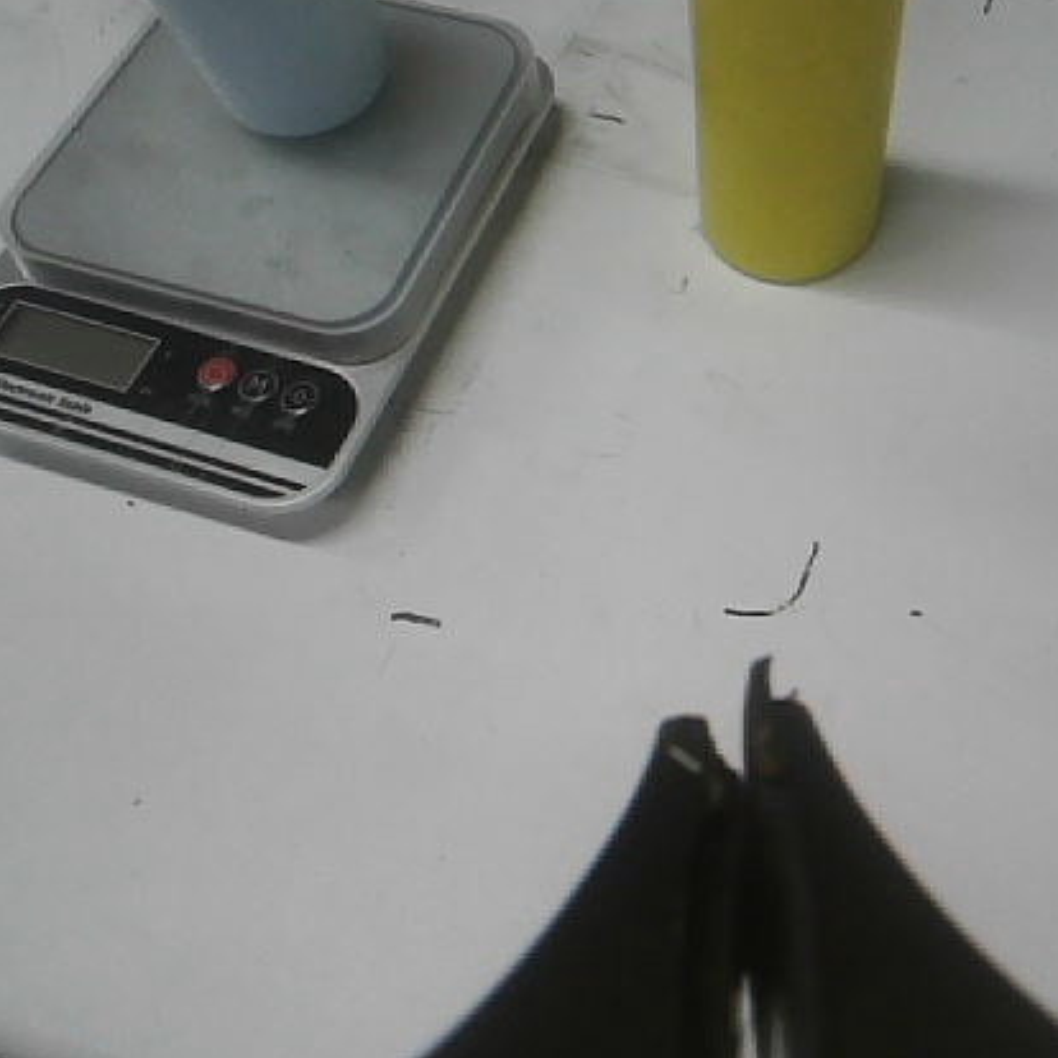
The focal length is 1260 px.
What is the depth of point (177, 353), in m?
0.398
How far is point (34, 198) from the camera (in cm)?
41.6
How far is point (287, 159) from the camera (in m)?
0.419
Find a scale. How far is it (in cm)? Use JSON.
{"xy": [208, 305], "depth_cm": 39.4}
